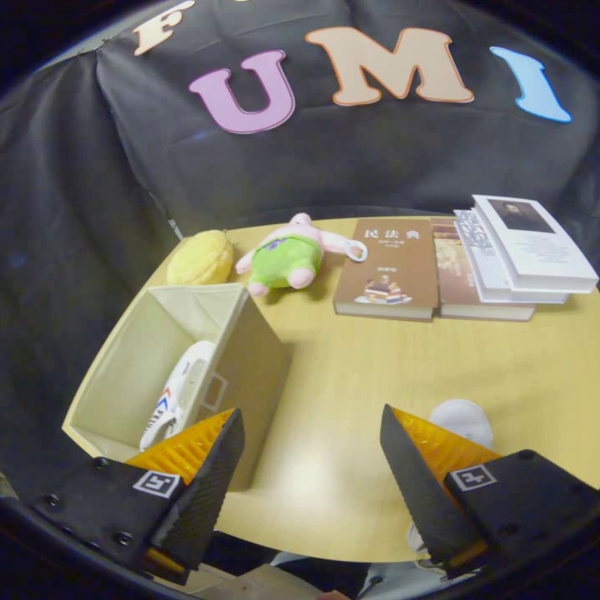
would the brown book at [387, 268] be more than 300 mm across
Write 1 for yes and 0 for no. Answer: 0
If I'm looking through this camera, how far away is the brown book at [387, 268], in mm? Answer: 466 mm
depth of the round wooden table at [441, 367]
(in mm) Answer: 355 mm
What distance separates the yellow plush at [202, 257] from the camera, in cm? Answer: 54.1 cm
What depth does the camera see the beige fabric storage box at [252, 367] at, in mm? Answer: 323 mm
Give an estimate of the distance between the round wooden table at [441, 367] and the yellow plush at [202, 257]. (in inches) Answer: 20.1 in
